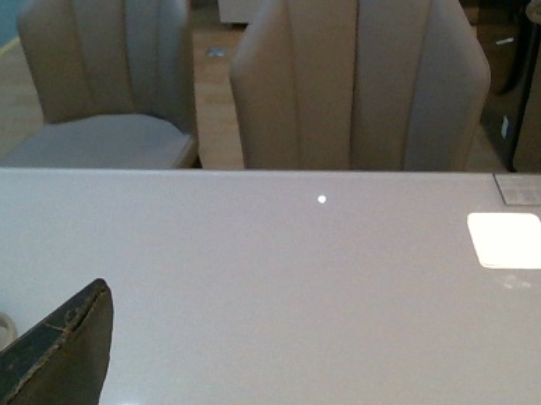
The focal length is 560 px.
Question: What's the z-distance of point x=339, y=333 from the camera? Roughly is fine.
Answer: 55 cm.

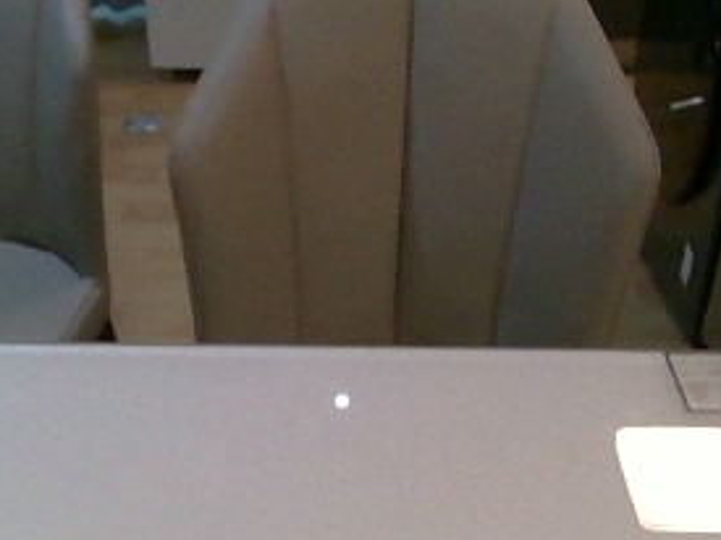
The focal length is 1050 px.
Question: What's the z-distance of point x=583, y=121 from the camera? Roughly is fine.
Answer: 100 cm.

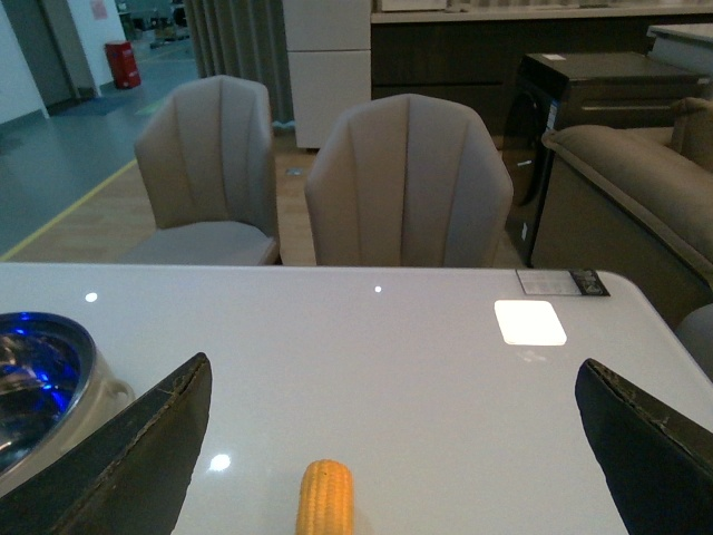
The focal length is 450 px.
Question: What's the z-distance of the white table at pixel x=446, y=422 from the camera? Roughly is fine.
Answer: 51 cm.

